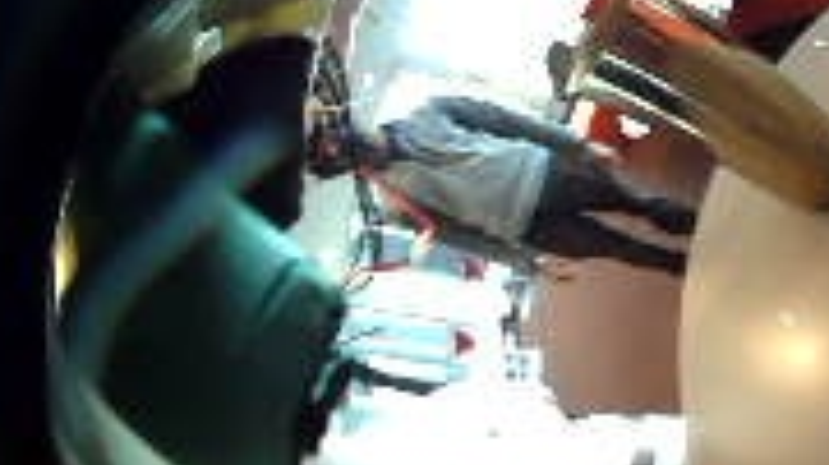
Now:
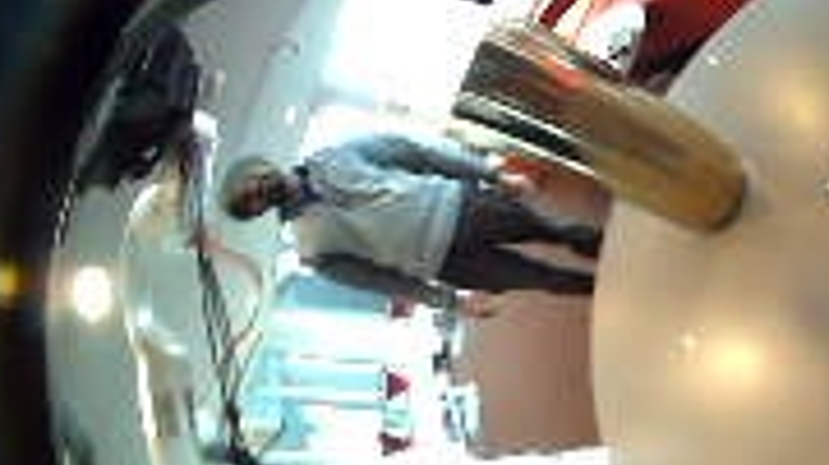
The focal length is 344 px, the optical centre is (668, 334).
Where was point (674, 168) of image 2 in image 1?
[792, 146]
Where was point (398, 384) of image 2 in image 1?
[465, 342]
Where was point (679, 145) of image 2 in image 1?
[796, 123]
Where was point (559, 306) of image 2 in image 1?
[633, 277]
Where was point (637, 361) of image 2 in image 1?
[728, 334]
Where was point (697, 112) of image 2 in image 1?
[813, 93]
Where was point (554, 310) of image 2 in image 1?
[628, 281]
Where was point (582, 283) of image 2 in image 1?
[659, 256]
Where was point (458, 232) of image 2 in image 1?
[543, 197]
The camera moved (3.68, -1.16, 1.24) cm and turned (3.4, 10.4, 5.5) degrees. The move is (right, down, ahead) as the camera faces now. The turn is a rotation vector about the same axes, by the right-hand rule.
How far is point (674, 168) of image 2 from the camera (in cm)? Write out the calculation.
In image 1: (792, 146)
Lens distortion: too large to triangulate
Estimated depth ≈ 27.6 cm
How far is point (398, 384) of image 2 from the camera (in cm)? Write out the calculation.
In image 1: (465, 342)
Lens distortion: too large to triangulate
Estimated depth ≈ 338.3 cm
